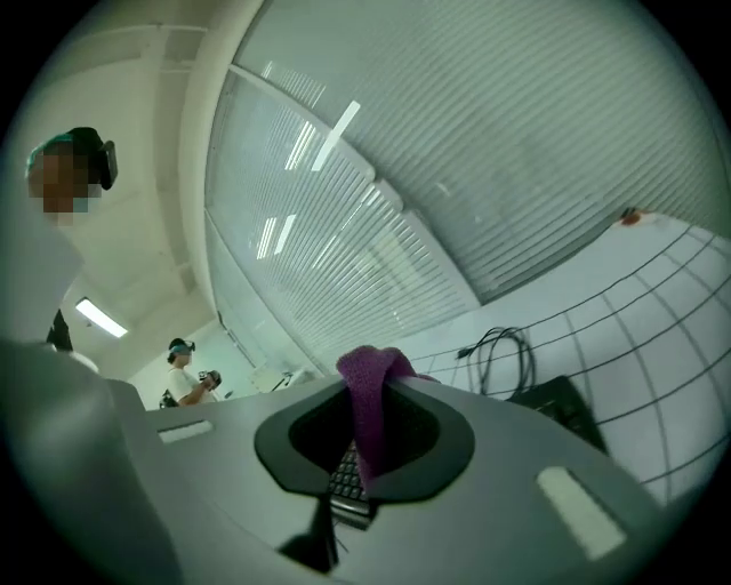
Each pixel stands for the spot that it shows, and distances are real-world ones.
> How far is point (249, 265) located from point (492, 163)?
128.8 cm
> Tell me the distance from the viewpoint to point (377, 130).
34.0 cm
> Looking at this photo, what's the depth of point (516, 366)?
19.0 cm
